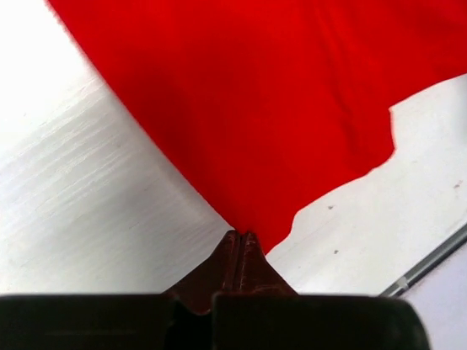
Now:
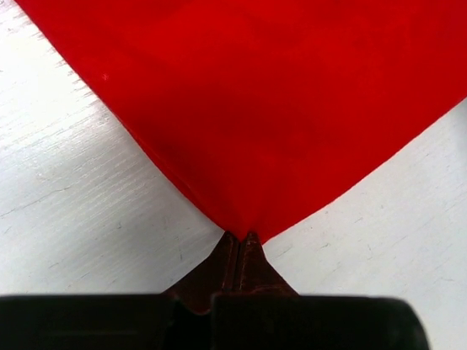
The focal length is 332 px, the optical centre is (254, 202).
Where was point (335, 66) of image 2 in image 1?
out of view
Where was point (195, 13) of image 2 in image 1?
out of view
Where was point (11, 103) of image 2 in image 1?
out of view
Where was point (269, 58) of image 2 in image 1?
out of view
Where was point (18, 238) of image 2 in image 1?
out of view
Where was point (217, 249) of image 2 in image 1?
on the gripper
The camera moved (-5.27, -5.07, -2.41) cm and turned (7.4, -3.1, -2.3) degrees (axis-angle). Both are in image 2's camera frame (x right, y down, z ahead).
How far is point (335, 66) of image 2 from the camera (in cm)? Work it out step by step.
In image 1: out of view, so can't triangulate
Estimated depth ≈ 14.7 cm
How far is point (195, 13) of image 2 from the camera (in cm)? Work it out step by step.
In image 1: out of view, so can't triangulate
Estimated depth ≈ 12.2 cm
